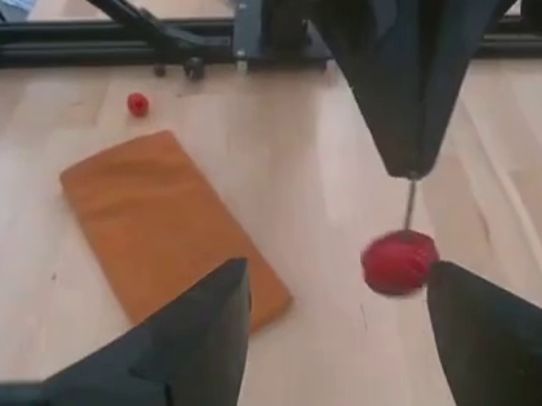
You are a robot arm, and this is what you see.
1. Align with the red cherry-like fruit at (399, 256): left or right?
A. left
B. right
B
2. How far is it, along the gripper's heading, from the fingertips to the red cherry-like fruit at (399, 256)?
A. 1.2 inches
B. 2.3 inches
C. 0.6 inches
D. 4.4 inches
A
